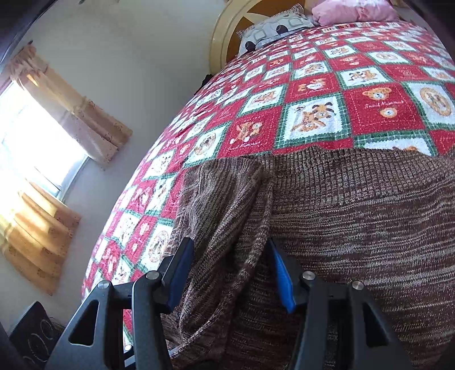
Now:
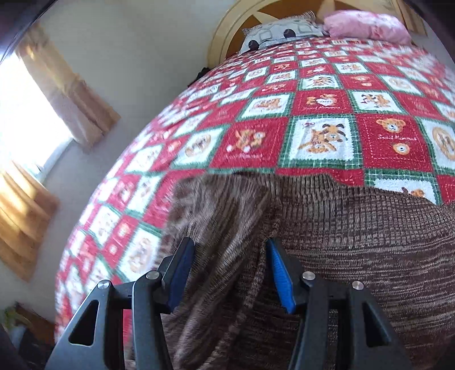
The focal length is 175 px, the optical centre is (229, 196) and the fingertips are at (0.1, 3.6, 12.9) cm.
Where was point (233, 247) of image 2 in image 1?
[230, 211]
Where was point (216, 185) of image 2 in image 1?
[217, 167]
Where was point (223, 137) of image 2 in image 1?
[226, 133]
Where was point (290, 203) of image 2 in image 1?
[284, 175]
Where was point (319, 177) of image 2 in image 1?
[309, 149]
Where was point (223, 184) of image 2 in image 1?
[223, 165]
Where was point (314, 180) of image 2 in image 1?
[305, 153]
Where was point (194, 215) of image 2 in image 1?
[199, 194]
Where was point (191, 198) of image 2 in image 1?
[197, 182]
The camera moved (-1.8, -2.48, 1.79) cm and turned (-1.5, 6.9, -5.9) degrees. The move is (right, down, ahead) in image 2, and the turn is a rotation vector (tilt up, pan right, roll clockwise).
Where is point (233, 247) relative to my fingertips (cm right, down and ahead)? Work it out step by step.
In image 1: (230, 211)
Lens distortion: small
Without the rotation = (230, 211) rotated by (1.5, -6.9, 5.9) degrees = (208, 205)
Disparity in y = 205 - 247 = -42 px
Pixels from centre = 205 - 196 = 9 px
Depth = (focal length × move down - pixels from centre × move ahead) / disparity = (175 × (-2.48) - 9 × 1.79) / (-42) = (-434 - 16.11) / (-42) = -450.11 / (-42) = 10.7 cm
Right of the camera = (x - centre x) × depth / focal length = (233 - 229) × 10.7 / 175 = 0.2 cm
Down from the camera = (y - centre y) × depth / focal length = (247 - 196) × 10.7 / 175 = 3.1 cm
From the fingertips = (right, down, depth) - fingertips = (0.2, 3.1, 10.7) - (0.1, 3.6, 12.9) = (0.1, -0.5, -2.2) cm
Between the fingers? yes
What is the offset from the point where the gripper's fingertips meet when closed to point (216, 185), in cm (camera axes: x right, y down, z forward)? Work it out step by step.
In image 1: (217, 167)
Lens distortion: small
Without the rotation = (217, 167) rotated by (1.5, -6.9, 5.9) degrees = (199, 160)
Disparity in y = 160 - 185 = -25 px
Pixels from centre = 160 - 196 = -36 px
Depth = (focal length × move down - pixels from centre × move ahead) / disparity = (175 × (-2.48) - (-36) × 1.79) / (-25) = (-434 - (-64.44)) / (-25) = -369.56 / (-25) = 14.8 cm
Right of the camera = (x - centre x) × depth / focal length = (216 - 229) × 14.8 / 175 = -1.1 cm
Down from the camera = (y - centre y) × depth / focal length = (185 - 196) × 14.8 / 175 = -0.9 cm
From the fingertips = (right, down, depth) - fingertips = (-1.1, -0.9, 14.8) - (0.1, 3.6, 12.9) = (-1.2, -4.5, 1.9) cm
Between the fingers? no
